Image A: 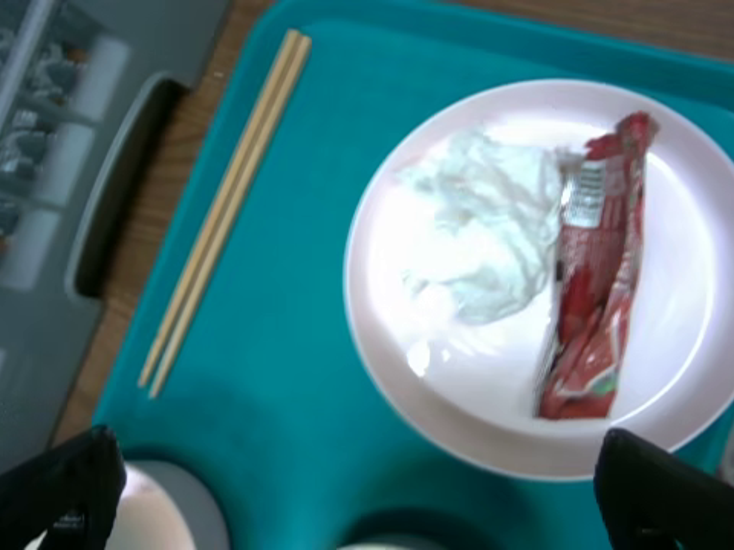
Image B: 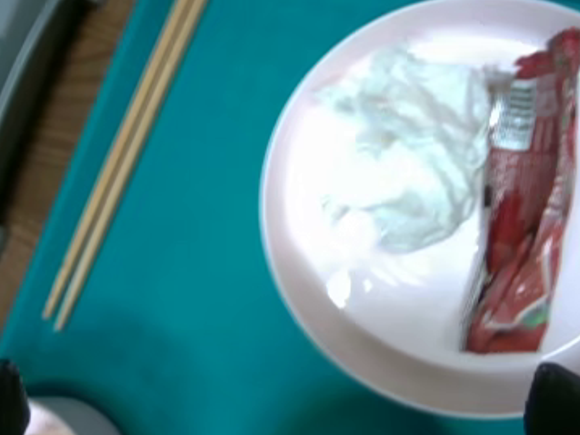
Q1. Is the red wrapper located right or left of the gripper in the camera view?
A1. right

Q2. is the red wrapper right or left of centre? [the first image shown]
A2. right

